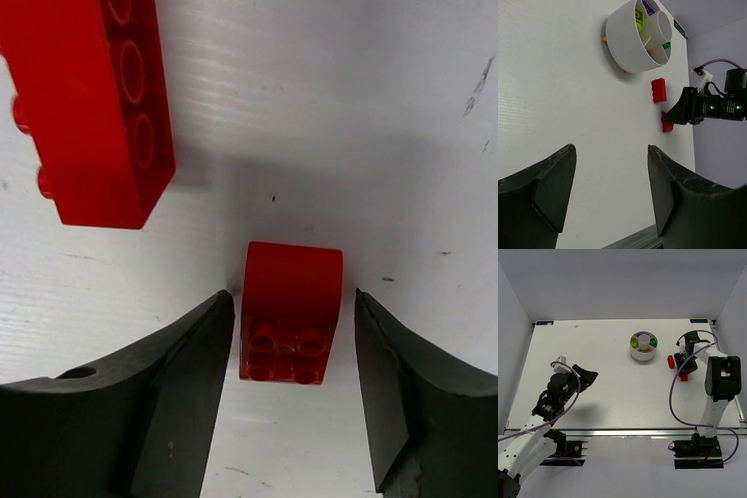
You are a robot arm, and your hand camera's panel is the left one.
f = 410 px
- How far do the arm's fingertips sit from the small red lego at (290, 301)?
- roughly 0.021 meters
- Find: distance between gripper tips and the long lego at (83, 104).
- roughly 0.093 meters
